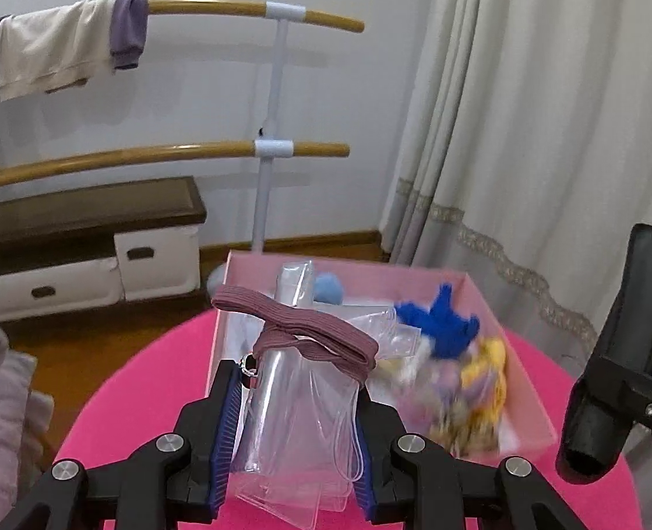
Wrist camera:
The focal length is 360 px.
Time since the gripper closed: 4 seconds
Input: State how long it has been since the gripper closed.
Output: It has been 4 seconds since the gripper closed.
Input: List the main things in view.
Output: In view are a clear plastic pouch with a mauve strap held by a black gripper, an open box of small soft items, a round table, a rail stand with clothes, a low bench with drawers and a curtain.
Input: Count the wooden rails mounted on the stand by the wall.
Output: There are two wooden rails.
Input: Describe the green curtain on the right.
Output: The curtain is white, not green.
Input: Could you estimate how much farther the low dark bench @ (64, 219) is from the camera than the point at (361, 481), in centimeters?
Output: 90.3
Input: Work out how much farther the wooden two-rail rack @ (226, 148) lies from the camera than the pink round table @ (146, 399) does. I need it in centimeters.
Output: 78.9
